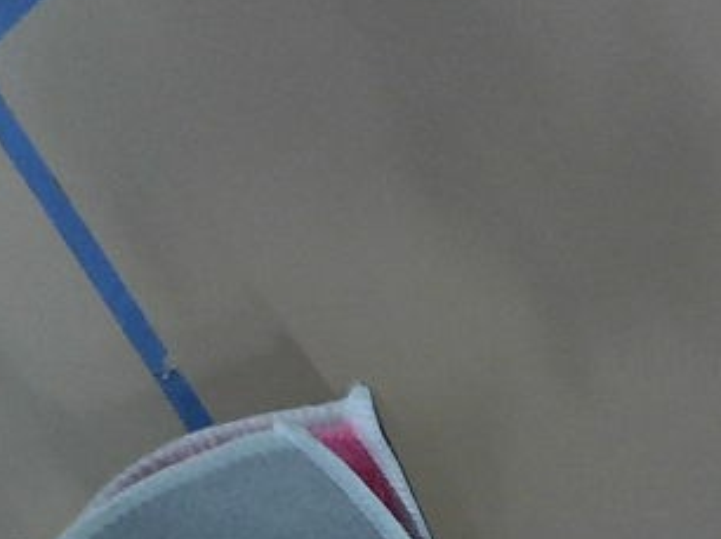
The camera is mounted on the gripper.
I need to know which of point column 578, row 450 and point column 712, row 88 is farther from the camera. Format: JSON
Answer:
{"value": "point column 578, row 450"}
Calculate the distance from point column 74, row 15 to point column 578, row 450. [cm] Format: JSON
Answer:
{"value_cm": 16.7}
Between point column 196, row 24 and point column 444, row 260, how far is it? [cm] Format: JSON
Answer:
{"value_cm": 8.3}
